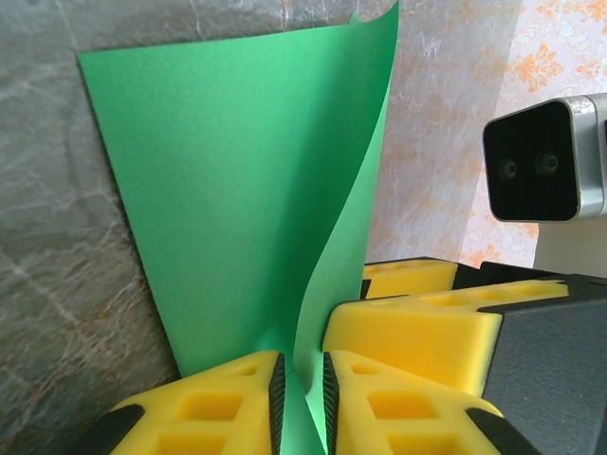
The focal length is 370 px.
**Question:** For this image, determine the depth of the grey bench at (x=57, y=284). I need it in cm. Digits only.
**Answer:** 5.5

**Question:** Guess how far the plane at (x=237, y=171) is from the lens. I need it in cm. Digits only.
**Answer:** 7.8

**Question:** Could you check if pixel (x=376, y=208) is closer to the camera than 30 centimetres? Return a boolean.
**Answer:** True

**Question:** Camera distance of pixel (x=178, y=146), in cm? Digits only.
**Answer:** 6.5

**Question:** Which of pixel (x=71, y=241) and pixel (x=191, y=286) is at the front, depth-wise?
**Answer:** pixel (x=71, y=241)

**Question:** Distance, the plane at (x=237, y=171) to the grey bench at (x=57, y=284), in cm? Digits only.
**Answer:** 3.8

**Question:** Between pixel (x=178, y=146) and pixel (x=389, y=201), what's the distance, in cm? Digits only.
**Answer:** 13.5

